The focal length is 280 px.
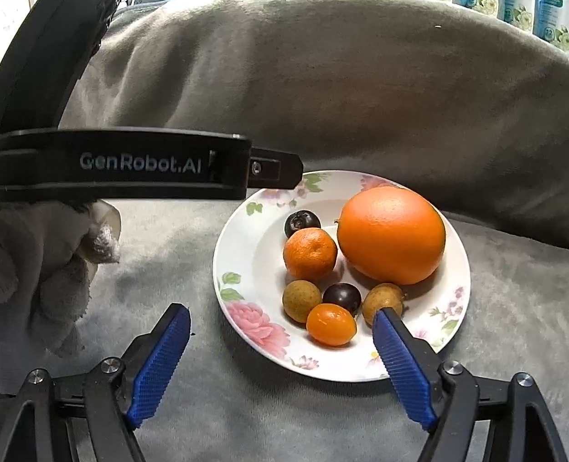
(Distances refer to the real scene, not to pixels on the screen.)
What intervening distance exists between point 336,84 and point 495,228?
212 mm

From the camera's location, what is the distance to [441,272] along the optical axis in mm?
176

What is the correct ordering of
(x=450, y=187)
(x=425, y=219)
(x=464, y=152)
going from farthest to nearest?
(x=450, y=187)
(x=464, y=152)
(x=425, y=219)

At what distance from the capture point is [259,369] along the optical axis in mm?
157

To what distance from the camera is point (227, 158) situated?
0.081 meters

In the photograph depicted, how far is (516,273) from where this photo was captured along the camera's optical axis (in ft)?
0.606

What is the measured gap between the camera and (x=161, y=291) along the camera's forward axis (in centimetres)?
20.2

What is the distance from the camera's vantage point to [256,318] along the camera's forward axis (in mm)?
160

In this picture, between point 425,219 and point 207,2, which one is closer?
point 425,219

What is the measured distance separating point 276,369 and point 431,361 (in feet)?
0.349

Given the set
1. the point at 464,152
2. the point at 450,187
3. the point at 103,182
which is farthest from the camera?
the point at 450,187

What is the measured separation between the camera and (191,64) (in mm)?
238

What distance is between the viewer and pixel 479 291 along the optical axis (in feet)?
0.591

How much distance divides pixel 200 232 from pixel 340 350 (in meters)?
0.159

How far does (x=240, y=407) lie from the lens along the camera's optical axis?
14.0 centimetres

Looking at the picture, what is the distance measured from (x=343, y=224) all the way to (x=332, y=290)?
4.3cm

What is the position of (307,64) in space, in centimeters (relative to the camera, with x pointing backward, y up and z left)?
(-20.0, 13.6, -2.0)

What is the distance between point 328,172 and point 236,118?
0.343ft

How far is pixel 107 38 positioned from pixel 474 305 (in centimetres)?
46.2

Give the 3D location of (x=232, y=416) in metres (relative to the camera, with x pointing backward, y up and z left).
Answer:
(-0.136, -0.108, 0.030)

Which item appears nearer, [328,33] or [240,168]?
[240,168]

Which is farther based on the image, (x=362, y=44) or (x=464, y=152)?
(x=464, y=152)

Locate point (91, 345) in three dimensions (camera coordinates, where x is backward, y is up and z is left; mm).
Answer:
(-165, -88, 148)
